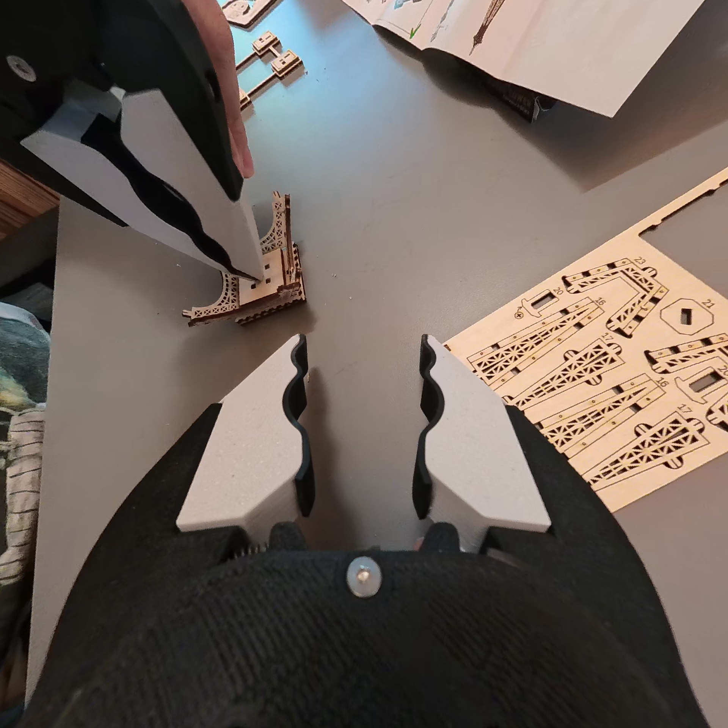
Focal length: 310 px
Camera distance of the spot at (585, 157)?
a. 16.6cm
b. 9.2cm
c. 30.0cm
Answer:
a. 16.6cm
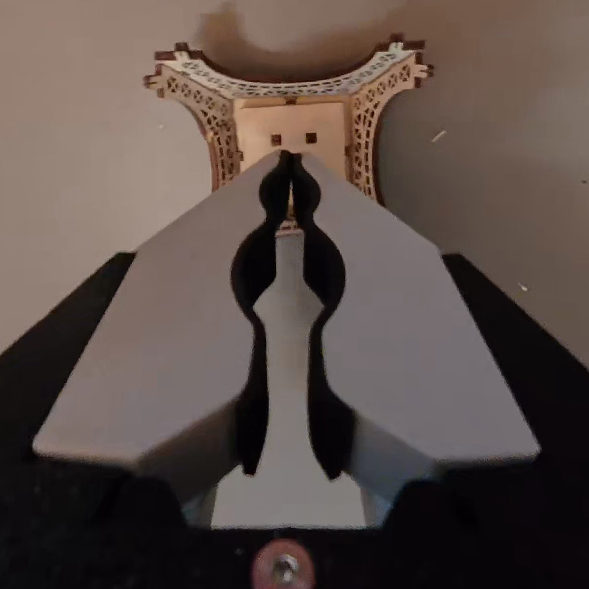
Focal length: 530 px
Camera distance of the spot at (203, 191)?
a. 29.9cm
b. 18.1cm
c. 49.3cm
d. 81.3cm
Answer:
b. 18.1cm
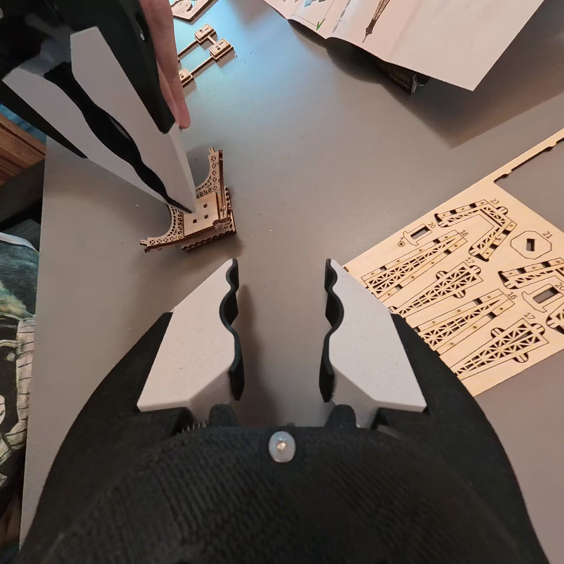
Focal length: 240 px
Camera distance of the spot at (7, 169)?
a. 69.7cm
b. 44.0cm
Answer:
a. 69.7cm
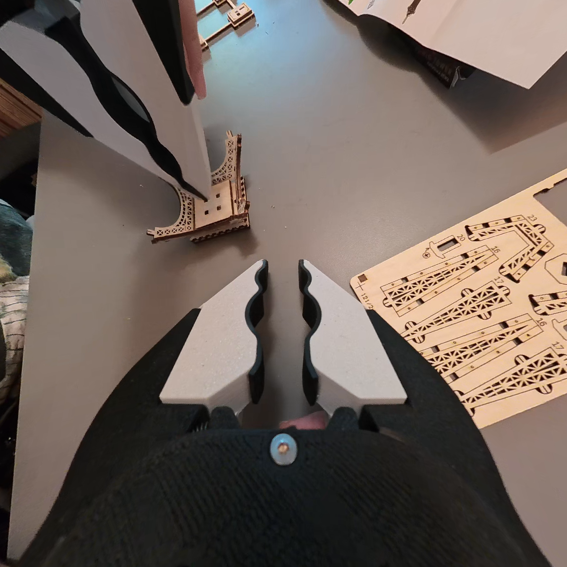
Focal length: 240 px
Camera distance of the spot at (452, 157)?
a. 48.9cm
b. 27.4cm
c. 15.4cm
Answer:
c. 15.4cm
